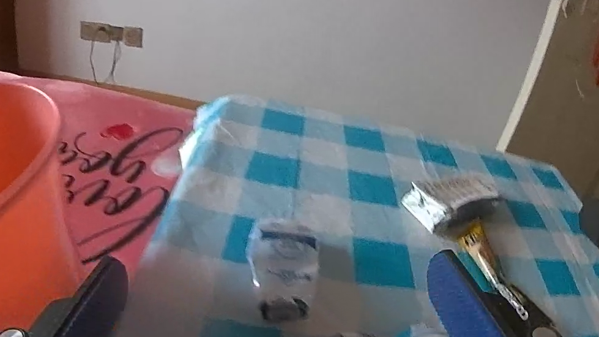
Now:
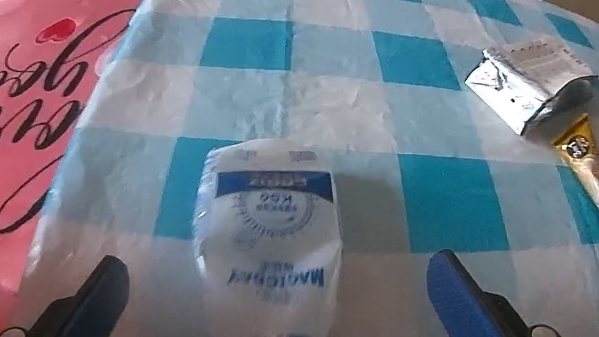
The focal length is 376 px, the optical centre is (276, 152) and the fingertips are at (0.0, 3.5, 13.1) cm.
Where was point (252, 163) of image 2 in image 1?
[278, 229]
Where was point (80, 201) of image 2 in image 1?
[180, 237]
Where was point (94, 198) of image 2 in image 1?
[187, 237]
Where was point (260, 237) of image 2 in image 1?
[281, 258]
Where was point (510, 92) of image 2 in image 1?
[427, 208]
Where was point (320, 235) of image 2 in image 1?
[310, 261]
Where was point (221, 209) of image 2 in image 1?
[263, 244]
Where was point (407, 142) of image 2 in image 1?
[359, 232]
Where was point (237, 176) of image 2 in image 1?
[270, 233]
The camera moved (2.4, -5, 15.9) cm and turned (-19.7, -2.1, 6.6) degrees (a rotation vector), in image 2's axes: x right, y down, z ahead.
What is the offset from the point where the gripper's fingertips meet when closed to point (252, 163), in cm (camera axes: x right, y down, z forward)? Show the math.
Same point in image 1: (278, 229)
Lens distortion: small
Corrected for the turn = (278, 229) rotated by (19.7, 2.1, -6.6) degrees = (293, 97)
Parallax in y = 97 - 163 = -66 px
Pixels from centre = 97 - 152 = -55 px
Depth = (focal length * move down - pixels from centre * move ahead) / parallax = (376 * (-5) - (-55) * 15.9) / (-66) = (-1880 - (-874.5)) / (-66) = -1005.5 / (-66) = 15.2 cm
Right of the camera = (x - centre x) * depth / focal length = (252 - 276) * 15.2 / 376 = -1.0 cm
Down from the camera = (y - centre y) * depth / focal length = (163 - 152) * 15.2 / 376 = 0.4 cm
From the fingertips = (right, down, depth) - fingertips = (-1.0, 0.4, 15.2) - (0.0, 3.5, 13.1) = (-1.0, -3.1, 2.1) cm
Between the fingers? no
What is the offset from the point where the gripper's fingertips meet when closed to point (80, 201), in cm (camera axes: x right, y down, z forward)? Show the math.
Same point in image 1: (180, 237)
Lens distortion: too large to triangulate
Depth by eye: about 16.0 cm
Right of the camera: about -9.3 cm
Down from the camera: about 2.3 cm
From the fingertips = (right, down, depth) - fingertips = (-9.3, 2.3, 16.0) - (0.0, 3.5, 13.1) = (-9.3, -1.2, 2.9) cm
Between the fingers? no
